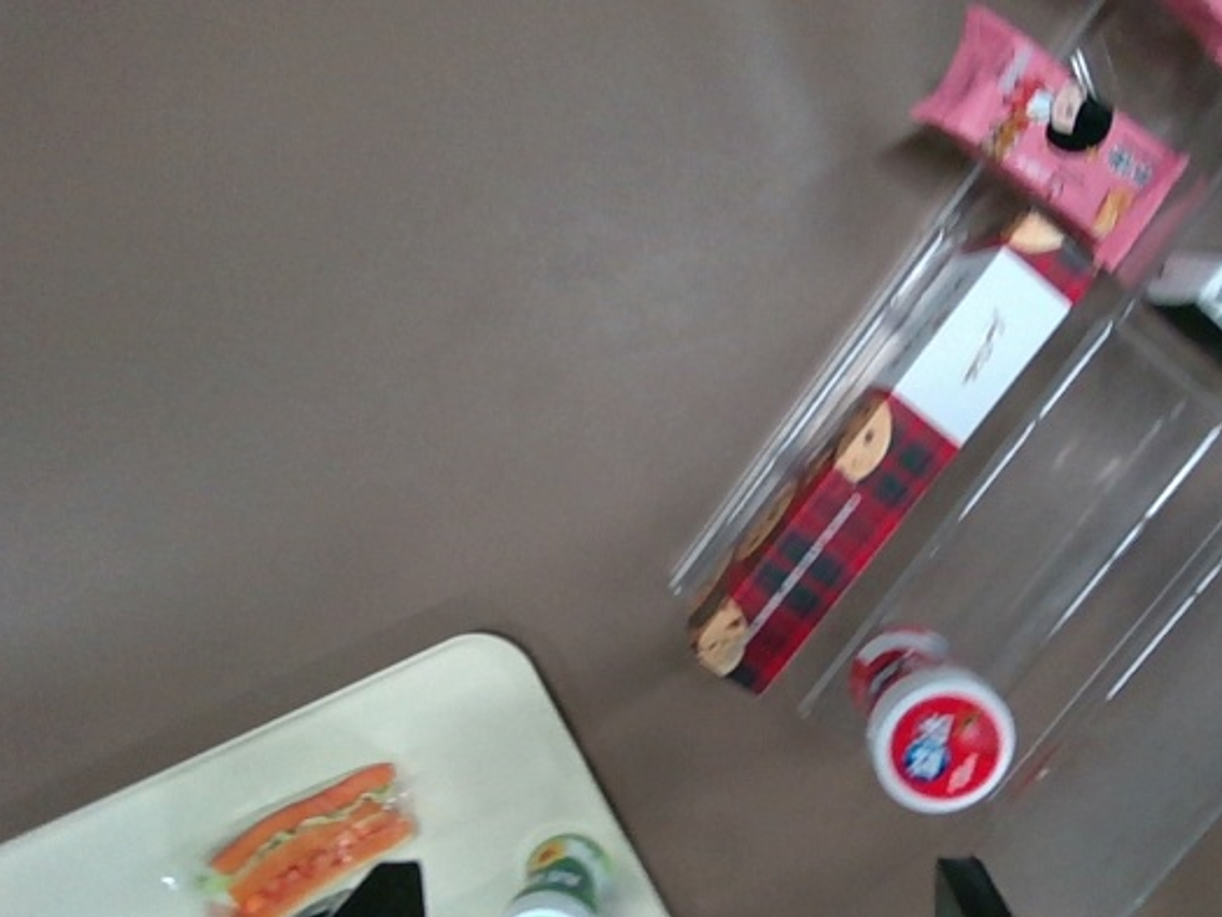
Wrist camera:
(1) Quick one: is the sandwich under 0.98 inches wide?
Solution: No.
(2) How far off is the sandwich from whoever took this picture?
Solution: 19 inches.
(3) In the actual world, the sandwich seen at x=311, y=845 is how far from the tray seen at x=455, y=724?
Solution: 4 inches.
